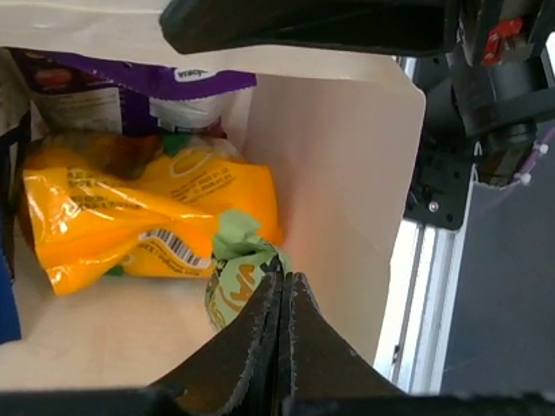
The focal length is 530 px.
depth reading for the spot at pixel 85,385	23.7 cm
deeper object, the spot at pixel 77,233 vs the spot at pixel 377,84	the spot at pixel 77,233
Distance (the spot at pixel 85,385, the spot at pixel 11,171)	10.4 cm
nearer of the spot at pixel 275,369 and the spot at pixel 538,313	the spot at pixel 275,369
